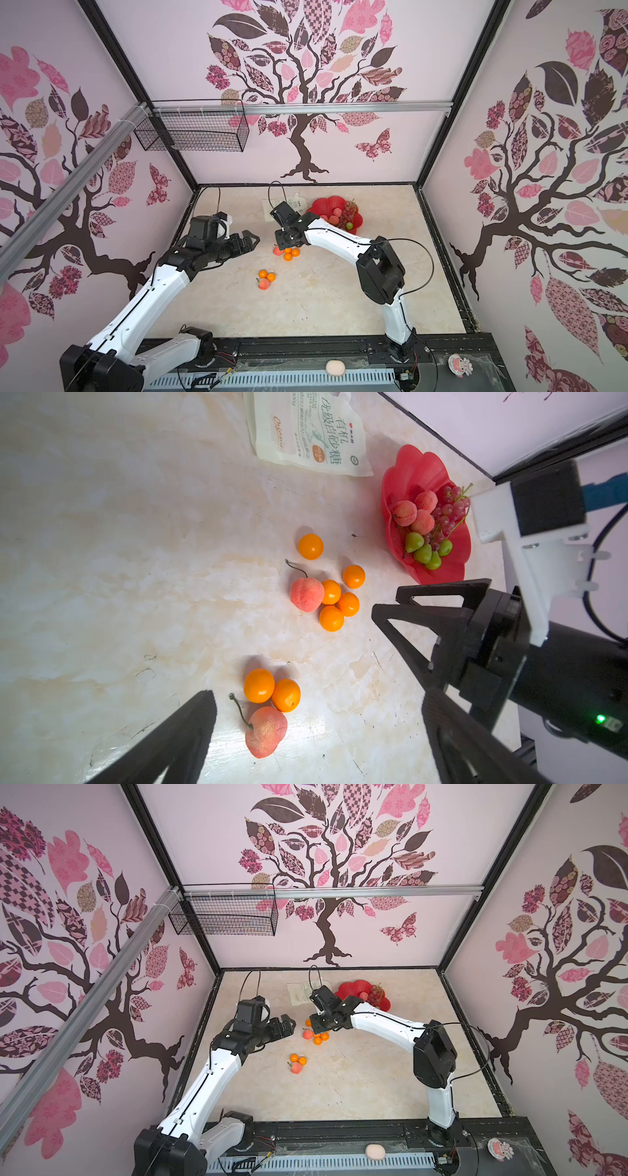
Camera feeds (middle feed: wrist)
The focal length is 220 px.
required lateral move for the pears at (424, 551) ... Right.
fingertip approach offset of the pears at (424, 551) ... 0.319 meters.
